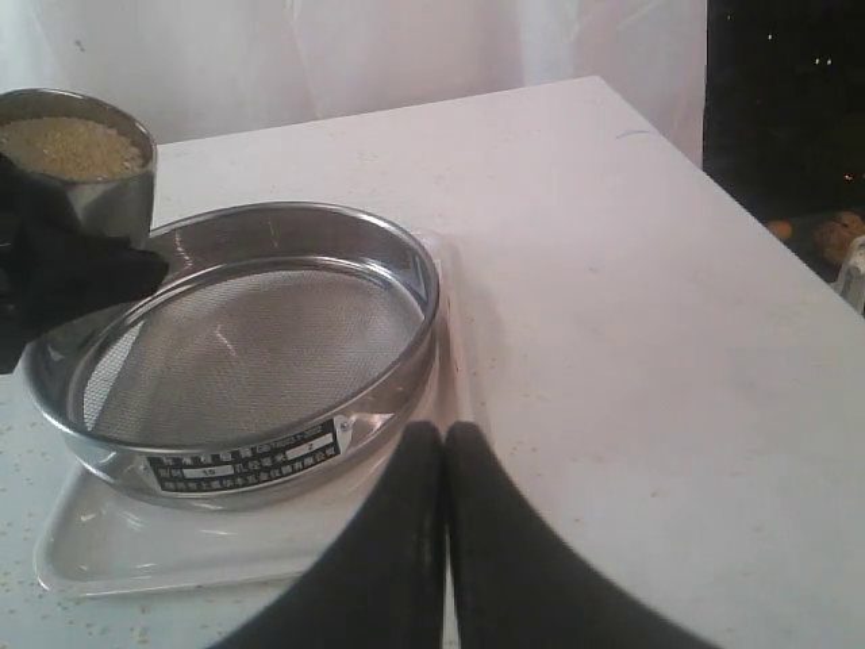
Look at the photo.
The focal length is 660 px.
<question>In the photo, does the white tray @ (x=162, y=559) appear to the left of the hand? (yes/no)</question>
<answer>Yes.</answer>
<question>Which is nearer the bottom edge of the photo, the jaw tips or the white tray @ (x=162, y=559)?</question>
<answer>The white tray @ (x=162, y=559).</answer>
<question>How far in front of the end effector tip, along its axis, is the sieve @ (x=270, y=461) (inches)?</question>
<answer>Around 5.7 in.</answer>
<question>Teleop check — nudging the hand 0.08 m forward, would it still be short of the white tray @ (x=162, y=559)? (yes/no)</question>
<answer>Yes.</answer>
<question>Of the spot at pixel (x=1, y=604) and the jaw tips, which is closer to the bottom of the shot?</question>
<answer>The spot at pixel (x=1, y=604).</answer>
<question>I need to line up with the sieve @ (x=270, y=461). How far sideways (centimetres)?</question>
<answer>Left 6.9 cm.</answer>
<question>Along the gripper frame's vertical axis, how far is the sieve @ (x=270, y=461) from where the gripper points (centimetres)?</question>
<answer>Down 9.3 cm.</answer>
